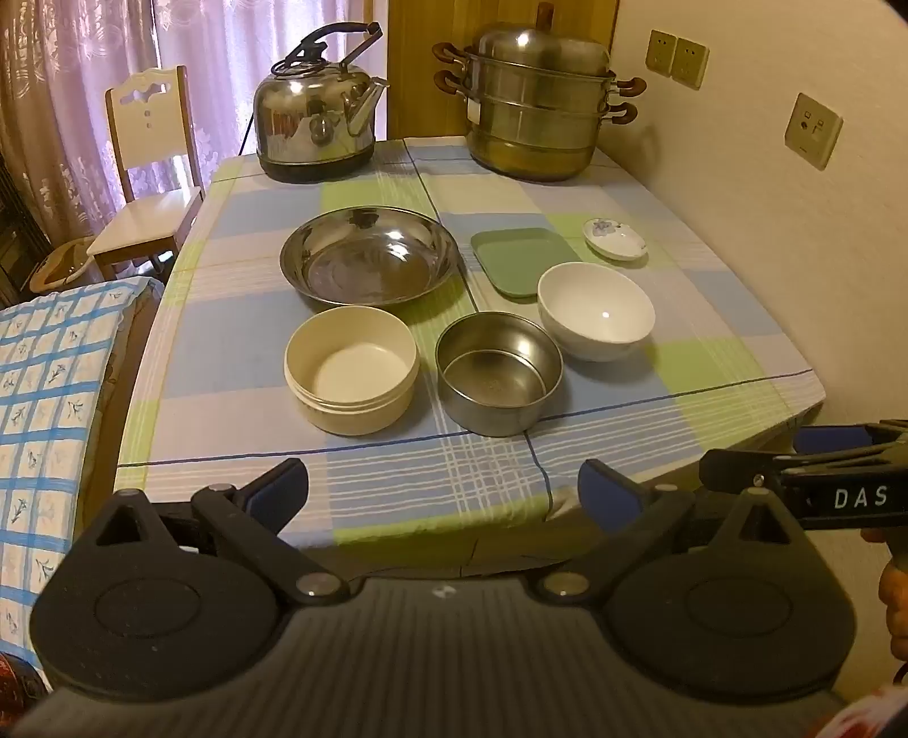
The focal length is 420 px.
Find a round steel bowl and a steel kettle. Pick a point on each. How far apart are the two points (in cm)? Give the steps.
Round steel bowl: pixel (379, 257), depth ≈ 51.1 cm
Steel kettle: pixel (313, 111), depth ≈ 57.7 cm
Offset in the image plane ≈ 30.4 cm
Depth offset = 57.7 - 51.1 = 6.6 cm
Total distance = √(offset in the image plane² + depth offset²) = √(30.4² + 6.6²) = 31.1 cm
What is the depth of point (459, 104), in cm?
78.4
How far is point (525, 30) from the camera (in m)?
0.531
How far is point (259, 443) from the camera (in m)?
0.338
